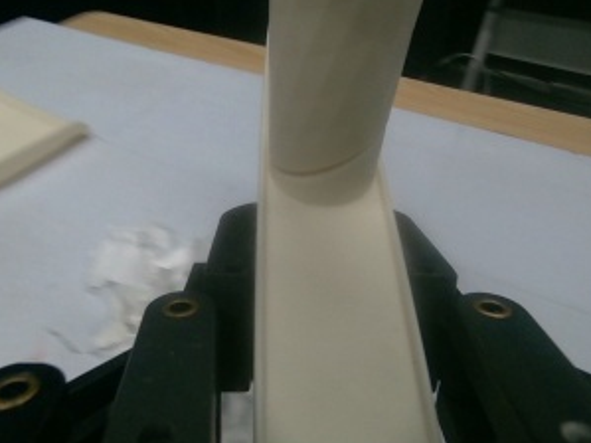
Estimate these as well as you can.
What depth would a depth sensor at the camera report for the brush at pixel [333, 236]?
~8.8 cm
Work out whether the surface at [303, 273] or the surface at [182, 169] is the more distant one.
the surface at [182, 169]
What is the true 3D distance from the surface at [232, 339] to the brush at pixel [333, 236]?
~2.8 cm
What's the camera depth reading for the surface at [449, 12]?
~150.5 cm
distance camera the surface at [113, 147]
~32.0 cm
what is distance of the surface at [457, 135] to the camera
~33.8 cm
